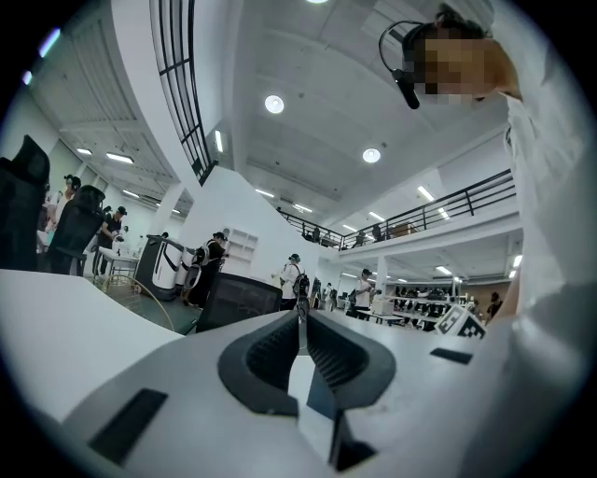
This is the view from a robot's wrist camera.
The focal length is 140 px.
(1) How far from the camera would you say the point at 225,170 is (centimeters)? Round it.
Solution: roughly 382 cm
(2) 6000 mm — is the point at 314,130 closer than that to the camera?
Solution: yes
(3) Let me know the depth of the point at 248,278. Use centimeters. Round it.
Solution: roughly 95 cm
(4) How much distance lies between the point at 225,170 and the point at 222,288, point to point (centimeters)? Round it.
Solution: roughly 426 cm
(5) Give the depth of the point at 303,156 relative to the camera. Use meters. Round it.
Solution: roughly 5.37 m
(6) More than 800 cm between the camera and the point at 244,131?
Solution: no
